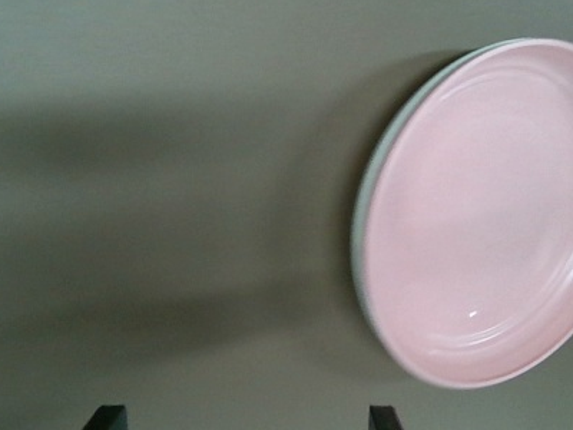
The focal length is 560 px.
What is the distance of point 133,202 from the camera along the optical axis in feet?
0.843

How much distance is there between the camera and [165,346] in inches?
11.12

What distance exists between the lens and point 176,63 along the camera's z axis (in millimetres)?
248

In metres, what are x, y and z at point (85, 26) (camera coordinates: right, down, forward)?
(-0.084, -0.078, 0.230)

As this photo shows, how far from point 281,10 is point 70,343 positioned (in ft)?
0.611

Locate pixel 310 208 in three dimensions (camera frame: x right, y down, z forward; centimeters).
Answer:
(1.2, -0.3, 29.2)

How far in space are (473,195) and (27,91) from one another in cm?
23.7

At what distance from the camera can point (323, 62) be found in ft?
0.895

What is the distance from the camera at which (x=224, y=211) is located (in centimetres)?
27.5

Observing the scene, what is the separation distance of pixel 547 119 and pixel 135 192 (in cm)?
23.5

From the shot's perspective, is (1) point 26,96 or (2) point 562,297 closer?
(1) point 26,96

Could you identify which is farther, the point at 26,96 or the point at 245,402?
the point at 245,402

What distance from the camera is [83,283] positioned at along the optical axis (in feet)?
0.847

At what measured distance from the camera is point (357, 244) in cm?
29.1

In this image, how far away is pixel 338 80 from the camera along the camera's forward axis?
0.278m

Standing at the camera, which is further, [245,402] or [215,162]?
[245,402]

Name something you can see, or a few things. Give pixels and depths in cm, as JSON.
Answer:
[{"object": "beige plate", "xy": [366, 225], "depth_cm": 28.5}]

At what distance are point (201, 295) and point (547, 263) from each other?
0.222 meters
